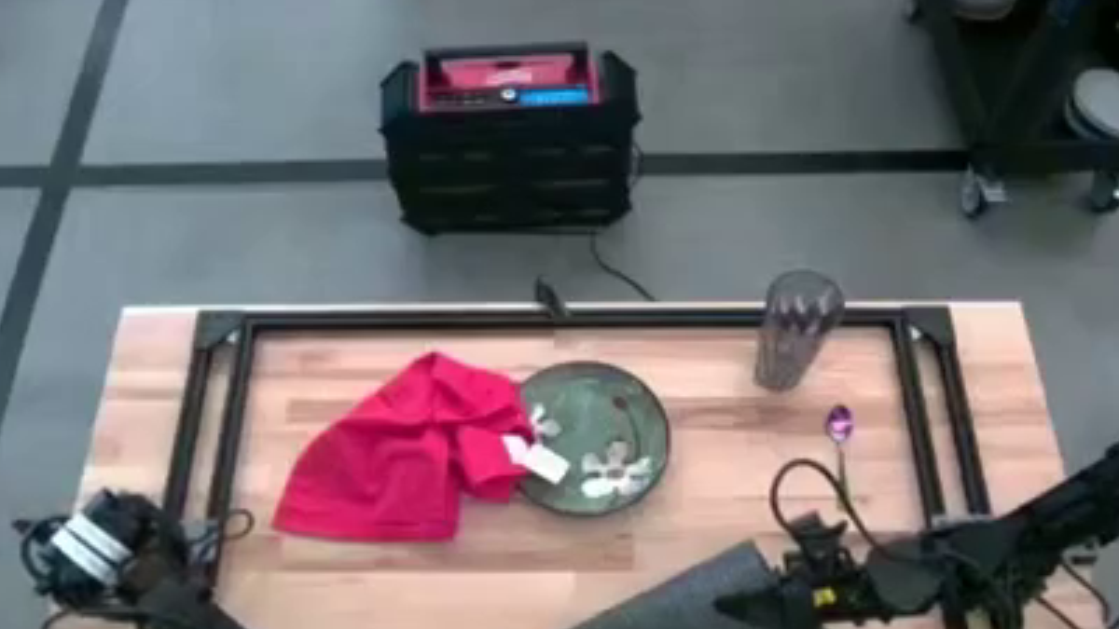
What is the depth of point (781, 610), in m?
0.875
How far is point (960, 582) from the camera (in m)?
0.830
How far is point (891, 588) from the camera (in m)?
0.789
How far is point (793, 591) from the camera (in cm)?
82.0
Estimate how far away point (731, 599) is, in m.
0.913
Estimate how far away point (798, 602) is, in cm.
81.4
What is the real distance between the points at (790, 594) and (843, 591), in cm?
8.3
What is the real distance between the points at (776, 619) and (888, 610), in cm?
10.6
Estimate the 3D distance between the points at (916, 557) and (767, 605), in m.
0.163
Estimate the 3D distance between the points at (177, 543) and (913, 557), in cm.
61.8
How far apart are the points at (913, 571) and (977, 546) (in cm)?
9.6
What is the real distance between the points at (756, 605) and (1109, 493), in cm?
32.8
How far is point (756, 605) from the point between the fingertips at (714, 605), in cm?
4.5
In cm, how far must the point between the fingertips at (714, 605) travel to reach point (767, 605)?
5.6
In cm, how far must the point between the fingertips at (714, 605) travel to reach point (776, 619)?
6.5
